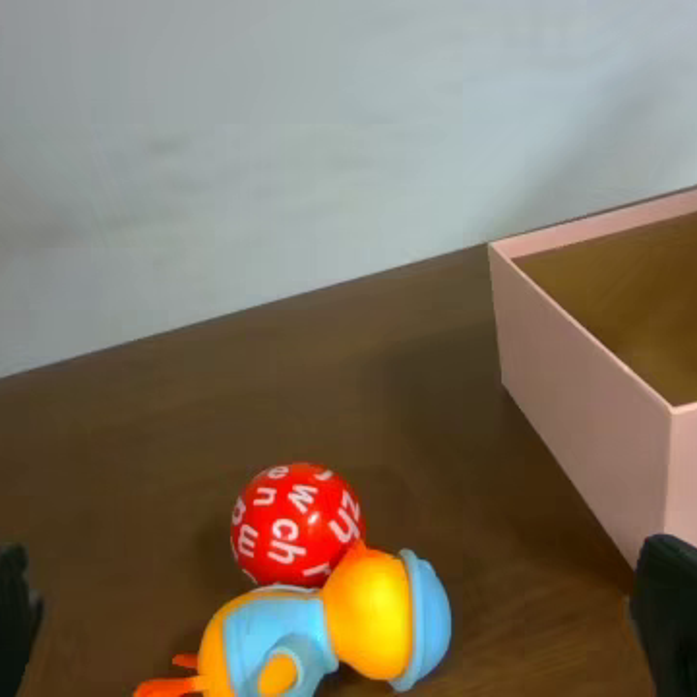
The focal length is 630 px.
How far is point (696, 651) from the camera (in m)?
0.081
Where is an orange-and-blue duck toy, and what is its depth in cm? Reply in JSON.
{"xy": [370, 622], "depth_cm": 24.5}
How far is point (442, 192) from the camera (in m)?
0.625
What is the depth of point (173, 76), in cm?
53.7
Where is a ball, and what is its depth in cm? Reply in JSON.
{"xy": [297, 523], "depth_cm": 28.8}
